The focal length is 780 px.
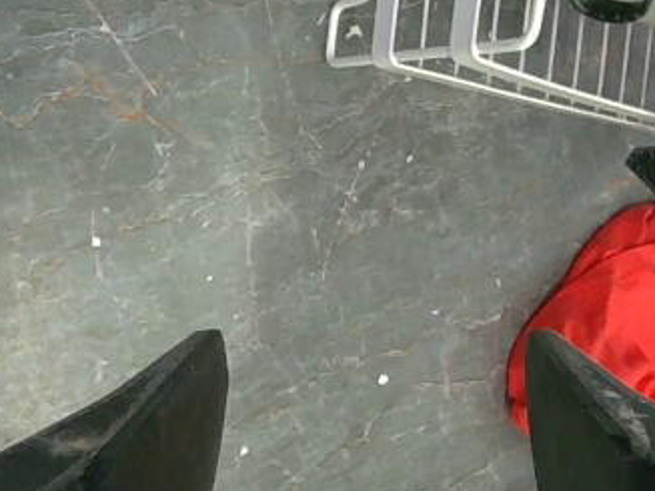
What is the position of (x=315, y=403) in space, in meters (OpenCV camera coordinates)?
(-0.006, 0.089, 0.444)

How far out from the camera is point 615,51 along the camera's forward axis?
571 mm

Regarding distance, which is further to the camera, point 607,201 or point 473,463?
point 607,201

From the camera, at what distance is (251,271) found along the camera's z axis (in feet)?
1.338

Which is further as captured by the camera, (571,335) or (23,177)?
(571,335)

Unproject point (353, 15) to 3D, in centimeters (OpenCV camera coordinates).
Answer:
(1.5, -12.5, 42.5)

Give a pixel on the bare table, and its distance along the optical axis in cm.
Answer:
[373,365], 46.6 cm

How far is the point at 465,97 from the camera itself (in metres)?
0.484

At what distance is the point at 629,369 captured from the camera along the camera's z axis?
1.804 feet

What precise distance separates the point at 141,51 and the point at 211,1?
44 millimetres

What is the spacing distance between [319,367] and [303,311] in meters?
0.036

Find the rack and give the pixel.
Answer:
[423,61]

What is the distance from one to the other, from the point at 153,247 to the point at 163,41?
9.6 cm

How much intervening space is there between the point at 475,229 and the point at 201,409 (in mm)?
395

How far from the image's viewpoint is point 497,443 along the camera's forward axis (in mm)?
544

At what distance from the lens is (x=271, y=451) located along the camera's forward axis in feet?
1.410

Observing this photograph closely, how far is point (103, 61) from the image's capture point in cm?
35.0

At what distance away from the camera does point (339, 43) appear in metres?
0.422

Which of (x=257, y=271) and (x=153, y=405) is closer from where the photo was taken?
(x=153, y=405)
